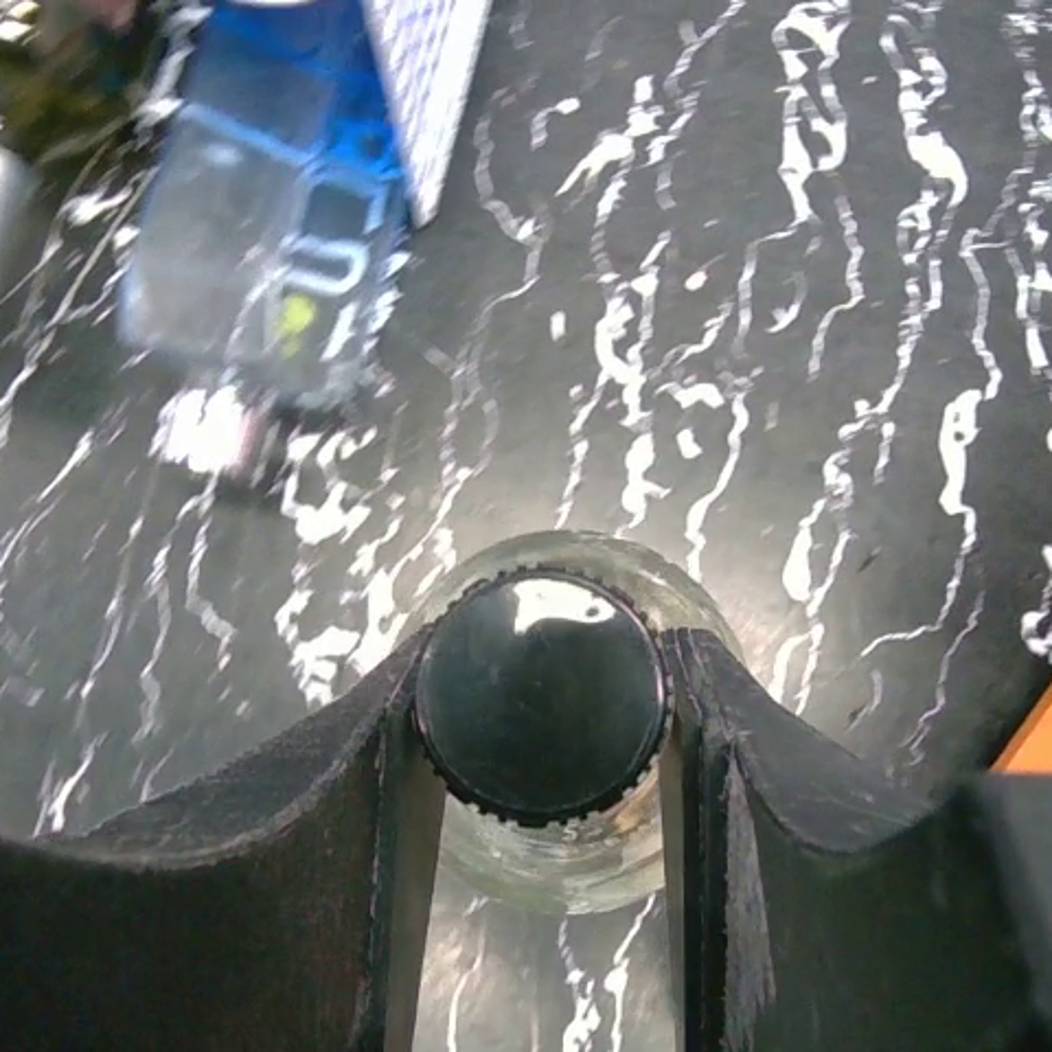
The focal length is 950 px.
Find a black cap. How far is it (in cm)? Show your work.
Position in the image: (544, 700)
Opposite edges: (499, 579), (584, 814)
Apparent size = sqrt((584 - 499)^2 + (814 - 579)^2) = 250 px
Actual size ≈ 2.8 cm
Depth = focal length * actual size / apparent size = 950 * 2.8 / 250 = 10.6 cm
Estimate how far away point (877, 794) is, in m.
0.080
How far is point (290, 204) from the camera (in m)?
0.304
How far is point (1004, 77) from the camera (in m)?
0.415
